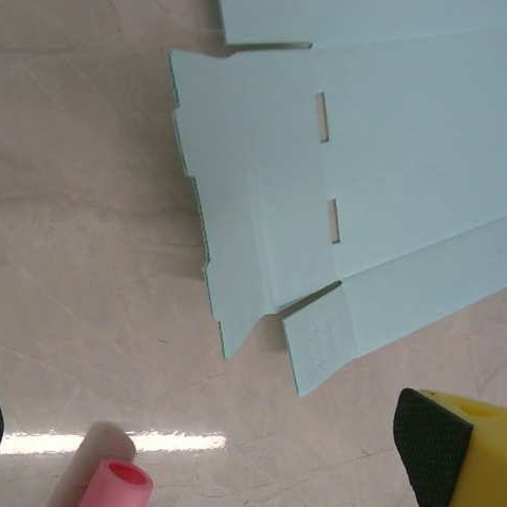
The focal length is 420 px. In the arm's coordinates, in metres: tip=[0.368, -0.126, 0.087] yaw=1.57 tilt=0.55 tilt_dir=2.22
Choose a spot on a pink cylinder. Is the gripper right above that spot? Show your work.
Pink cylinder: at (114, 481)
Where the gripper would land: (115, 329)
Gap right in the image ~ -0.006 m
Gap up in the image ~ -0.049 m
Image right, in the arm's axes = (cos(yaw), sin(yaw)) = (cos(1.57), sin(1.57)) = (0.001, 1.000)
Image up, in the arm's axes = (-sin(yaw), cos(yaw)) = (-1.000, 0.001)
Move = gap right * image right + gap up * image up = -0.006 * (0.001, 1.000) + (-0.049) * (-1.000, 0.001) = (0.049, -0.006) m
Target = tip + move = (0.368, -0.126) + (0.049, -0.006) = (0.417, -0.132) m
Length of the move = sqrt(0.049**2 + (-0.006)**2) = 0.049 m
Lined up (within 0.02 m)? 0.049 >= 0.02, so no
